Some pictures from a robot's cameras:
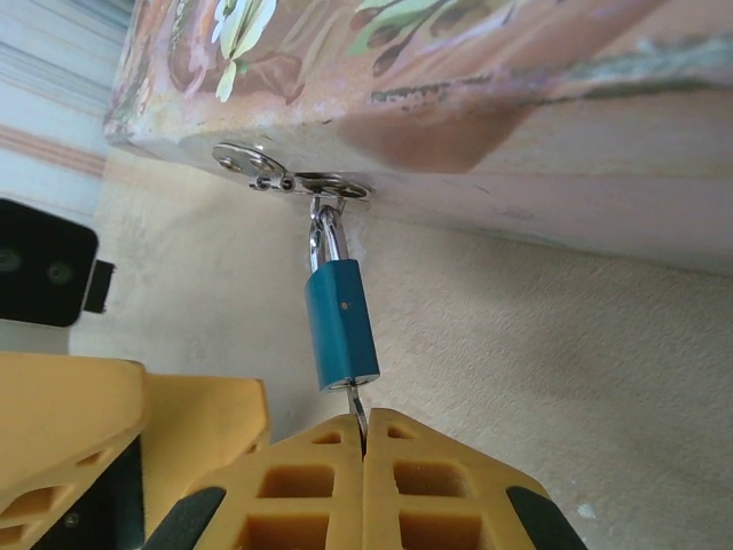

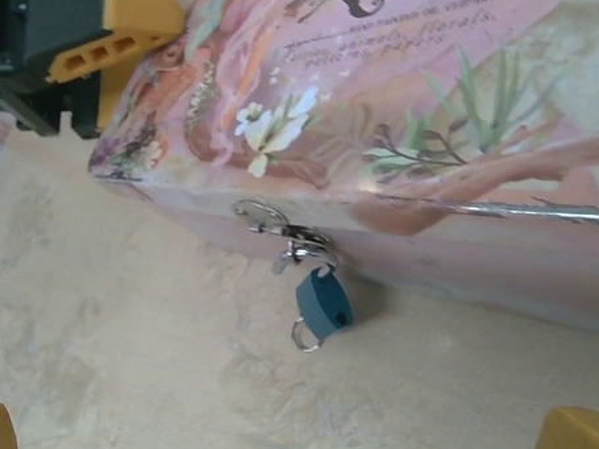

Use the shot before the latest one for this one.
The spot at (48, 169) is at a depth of 61.4 cm.
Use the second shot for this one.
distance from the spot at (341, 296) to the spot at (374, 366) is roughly 3.0 cm
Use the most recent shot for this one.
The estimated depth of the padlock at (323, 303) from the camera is 19.2 cm.
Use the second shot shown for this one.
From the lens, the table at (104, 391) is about 29.9 cm away.
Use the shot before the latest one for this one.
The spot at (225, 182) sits 29.2 cm from the camera.
